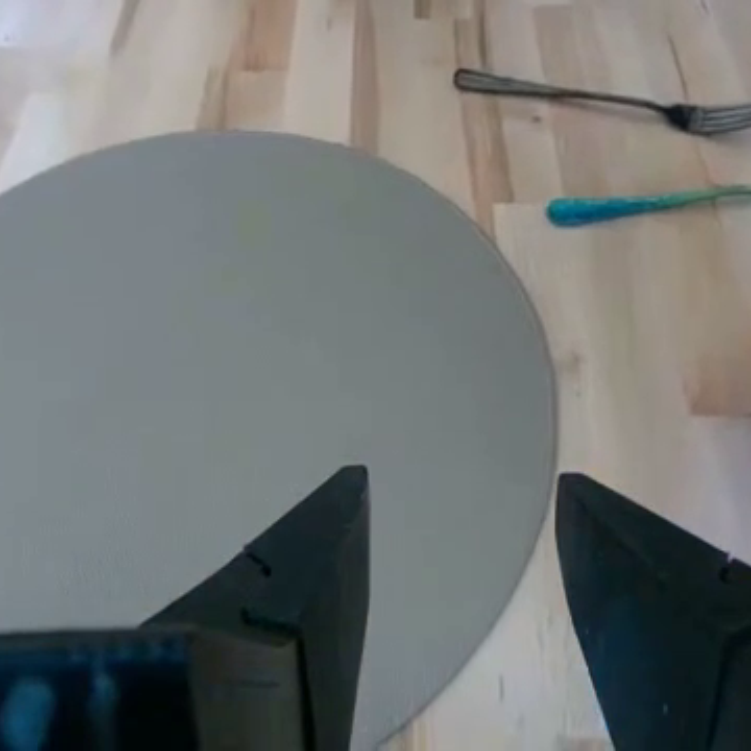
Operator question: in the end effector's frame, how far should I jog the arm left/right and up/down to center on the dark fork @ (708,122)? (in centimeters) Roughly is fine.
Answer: Right 18 cm, up 6 cm
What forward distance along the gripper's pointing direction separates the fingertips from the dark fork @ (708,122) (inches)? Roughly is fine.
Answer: 14 in
